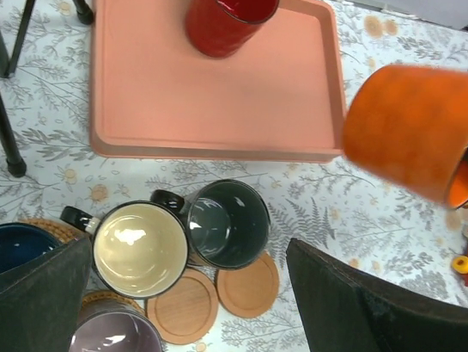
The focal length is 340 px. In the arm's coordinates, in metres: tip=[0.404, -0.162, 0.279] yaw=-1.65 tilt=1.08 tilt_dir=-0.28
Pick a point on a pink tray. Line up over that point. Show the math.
Pink tray: at (269, 102)
Where the gripper would land: (121, 254)
Gap right in the picture: about 0.193 m
Gap up in the picture: about 0.207 m
Picture right, in the arm's axes = (cos(yaw), sin(yaw)) = (cos(-1.65), sin(-1.65)) = (-0.079, -0.997)
Picture up, in the arm's axes = (-sin(yaw), cos(yaw)) = (0.997, -0.079)
Move = gap right * picture right + gap up * picture up = 0.193 * (-0.079, -0.997) + 0.207 * (0.997, -0.079) = (0.191, -0.209) m
Goal = tip + move = (0.404, -0.162) + (0.191, -0.209) = (0.595, -0.371) m
Length of the move = sqrt(0.191^2 + (-0.209)^2) = 0.283 m
Already lined up (within 0.02 m)? 0.283 >= 0.02, so no
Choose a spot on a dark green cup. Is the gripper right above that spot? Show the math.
Dark green cup: at (225, 217)
Where the gripper would land: (121, 254)
Gap right in the picture: about 0.130 m
Gap up in the picture: about 0.047 m
Picture right, in the arm's axes = (cos(yaw), sin(yaw)) = (cos(-1.65), sin(-1.65)) = (-0.079, -0.997)
Picture up, in the arm's axes = (-sin(yaw), cos(yaw)) = (0.997, -0.079)
Move = gap right * picture right + gap up * picture up = 0.130 * (-0.079, -0.997) + 0.047 * (0.997, -0.079) = (0.037, -0.133) m
Goal = tip + move = (0.404, -0.162) + (0.037, -0.133) = (0.441, -0.295) m
Length of the move = sqrt(0.037^2 + (-0.133)^2) = 0.138 m
Lined up (within 0.02 m)? 0.138 >= 0.02, so no
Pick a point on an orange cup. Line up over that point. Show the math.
Orange cup: at (408, 132)
Where the gripper would land: (121, 254)
Gap right in the picture: about 0.150 m
Gap up in the picture: about 0.076 m
Picture right, in the arm's axes = (cos(yaw), sin(yaw)) = (cos(-1.65), sin(-1.65)) = (-0.079, -0.997)
Picture up, in the arm's axes = (-sin(yaw), cos(yaw)) = (0.997, -0.079)
Move = gap right * picture right + gap up * picture up = 0.150 * (-0.079, -0.997) + 0.076 * (0.997, -0.079) = (0.064, -0.156) m
Goal = tip + move = (0.404, -0.162) + (0.064, -0.156) = (0.468, -0.318) m
Length of the move = sqrt(0.064^2 + (-0.156)^2) = 0.169 m
Already lined up (within 0.02 m)? 0.169 >= 0.02, so no
